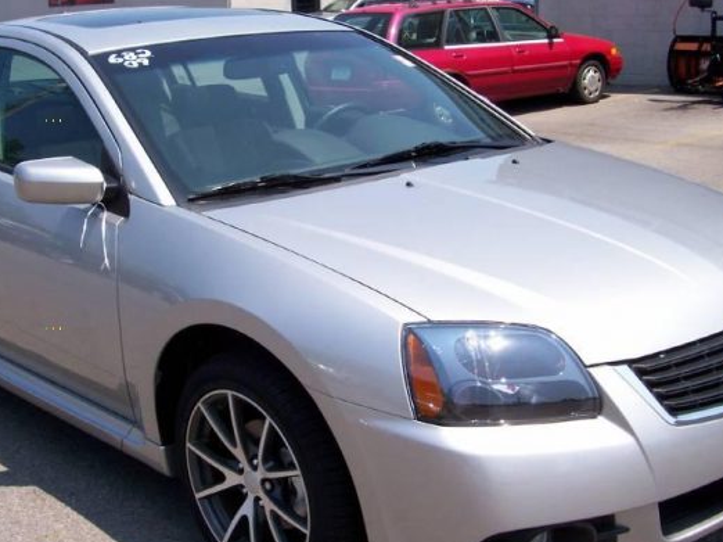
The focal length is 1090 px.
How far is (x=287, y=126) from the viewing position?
3.93m

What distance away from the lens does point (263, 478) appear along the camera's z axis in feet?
10.3

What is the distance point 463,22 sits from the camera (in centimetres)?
1406

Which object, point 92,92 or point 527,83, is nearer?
point 92,92

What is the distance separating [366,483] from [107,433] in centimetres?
122

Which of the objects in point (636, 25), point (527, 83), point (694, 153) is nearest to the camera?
point (694, 153)

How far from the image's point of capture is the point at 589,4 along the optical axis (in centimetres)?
1893

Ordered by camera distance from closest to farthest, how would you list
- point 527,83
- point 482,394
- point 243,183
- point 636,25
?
point 482,394 → point 243,183 → point 527,83 → point 636,25

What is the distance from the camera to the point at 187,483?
3.40 metres

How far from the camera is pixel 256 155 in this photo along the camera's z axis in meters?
3.73

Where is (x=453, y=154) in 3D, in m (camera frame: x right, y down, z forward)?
(0.34, -0.43, 4.03)

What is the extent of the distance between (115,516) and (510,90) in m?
11.8

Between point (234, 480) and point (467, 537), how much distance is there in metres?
0.86

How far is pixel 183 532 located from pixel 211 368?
0.76 m

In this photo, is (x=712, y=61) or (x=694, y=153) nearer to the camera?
(x=694, y=153)

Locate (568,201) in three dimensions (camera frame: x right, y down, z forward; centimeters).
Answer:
(66, -22, 353)

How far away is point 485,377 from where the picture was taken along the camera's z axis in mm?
2696

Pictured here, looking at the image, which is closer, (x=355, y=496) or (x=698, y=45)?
(x=355, y=496)

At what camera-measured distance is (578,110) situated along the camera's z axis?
15531 mm

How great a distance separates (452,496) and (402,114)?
1.97 meters

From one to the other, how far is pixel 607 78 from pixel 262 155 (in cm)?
1345

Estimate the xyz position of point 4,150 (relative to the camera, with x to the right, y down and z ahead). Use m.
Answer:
(-1.38, -0.47, 4.18)

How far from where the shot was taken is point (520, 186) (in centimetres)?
367
